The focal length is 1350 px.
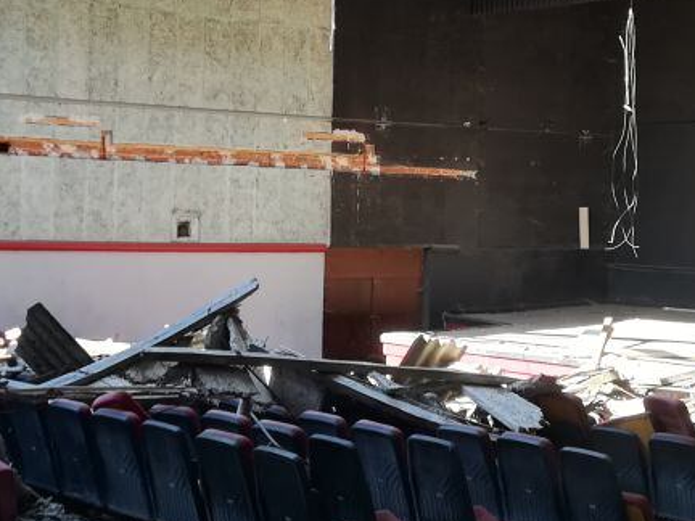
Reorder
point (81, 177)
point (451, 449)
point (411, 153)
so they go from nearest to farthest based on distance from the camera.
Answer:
point (451, 449)
point (81, 177)
point (411, 153)

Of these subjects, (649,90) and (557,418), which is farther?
(649,90)

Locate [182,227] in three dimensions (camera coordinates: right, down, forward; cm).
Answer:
(-199, -40, 1611)

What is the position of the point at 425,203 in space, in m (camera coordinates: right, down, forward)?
(1.04, -0.79, 18.64)

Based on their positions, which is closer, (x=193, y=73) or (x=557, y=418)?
(x=557, y=418)

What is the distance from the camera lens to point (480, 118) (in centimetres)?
1937

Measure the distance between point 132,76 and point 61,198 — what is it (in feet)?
5.59

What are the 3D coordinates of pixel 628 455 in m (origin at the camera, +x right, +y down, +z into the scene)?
(1.80, 1.26, 9.03)

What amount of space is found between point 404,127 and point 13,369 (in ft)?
29.1

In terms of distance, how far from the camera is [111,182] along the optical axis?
15.4 m

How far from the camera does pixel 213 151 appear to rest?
16330 millimetres

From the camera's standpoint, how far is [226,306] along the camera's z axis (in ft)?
37.2

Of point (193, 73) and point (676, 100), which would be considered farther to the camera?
point (676, 100)

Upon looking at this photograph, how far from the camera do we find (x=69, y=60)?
15028mm

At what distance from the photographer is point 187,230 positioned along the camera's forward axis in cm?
1615

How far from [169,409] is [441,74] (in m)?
12.2

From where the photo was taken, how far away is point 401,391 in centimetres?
1127

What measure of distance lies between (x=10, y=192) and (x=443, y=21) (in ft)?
23.0

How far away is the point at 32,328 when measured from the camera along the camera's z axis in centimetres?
1085

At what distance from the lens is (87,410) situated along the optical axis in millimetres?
7611

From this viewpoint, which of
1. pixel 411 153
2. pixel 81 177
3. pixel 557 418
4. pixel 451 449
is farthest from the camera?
pixel 411 153

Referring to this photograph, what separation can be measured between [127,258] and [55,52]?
2.53m

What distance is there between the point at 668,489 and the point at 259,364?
3.35m
